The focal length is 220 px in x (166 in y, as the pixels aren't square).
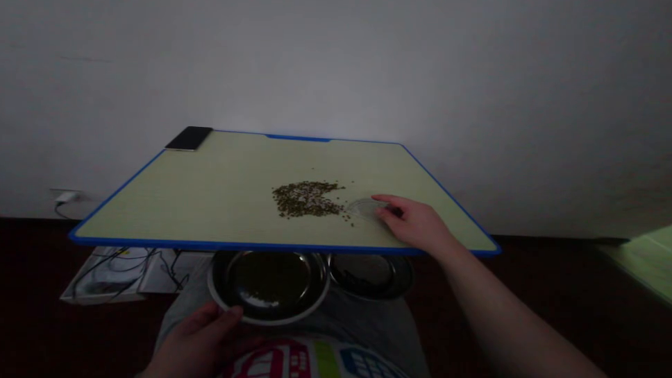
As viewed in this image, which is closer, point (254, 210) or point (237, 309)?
point (237, 309)

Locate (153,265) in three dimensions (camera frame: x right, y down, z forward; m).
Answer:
(-0.661, 0.372, 0.752)

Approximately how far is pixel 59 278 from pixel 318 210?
1.226m

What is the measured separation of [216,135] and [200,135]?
0.141ft

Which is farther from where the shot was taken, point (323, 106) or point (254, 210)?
point (323, 106)

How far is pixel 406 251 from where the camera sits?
0.370 metres

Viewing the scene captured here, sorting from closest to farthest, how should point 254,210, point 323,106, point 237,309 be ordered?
point 237,309 → point 254,210 → point 323,106

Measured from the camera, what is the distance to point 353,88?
0.607 meters

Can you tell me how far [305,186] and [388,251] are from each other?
0.201m

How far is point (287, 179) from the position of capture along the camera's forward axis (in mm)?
447

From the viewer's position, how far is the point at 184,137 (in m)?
0.489

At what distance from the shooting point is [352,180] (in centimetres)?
49.5

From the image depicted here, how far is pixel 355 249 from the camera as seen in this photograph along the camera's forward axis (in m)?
0.356

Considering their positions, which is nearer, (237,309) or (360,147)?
(237,309)

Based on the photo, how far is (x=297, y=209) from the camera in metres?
0.382

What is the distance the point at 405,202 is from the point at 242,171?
0.319 m

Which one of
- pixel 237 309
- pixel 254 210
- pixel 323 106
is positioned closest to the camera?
pixel 237 309

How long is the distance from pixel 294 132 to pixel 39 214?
100.5 centimetres

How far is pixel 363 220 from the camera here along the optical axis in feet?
1.311

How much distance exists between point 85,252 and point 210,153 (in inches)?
37.39

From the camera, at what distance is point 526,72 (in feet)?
2.150

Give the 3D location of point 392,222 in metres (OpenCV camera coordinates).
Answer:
(0.082, 0.065, 0.361)

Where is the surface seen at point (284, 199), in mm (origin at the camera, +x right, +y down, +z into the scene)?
(-94, 24, 395)
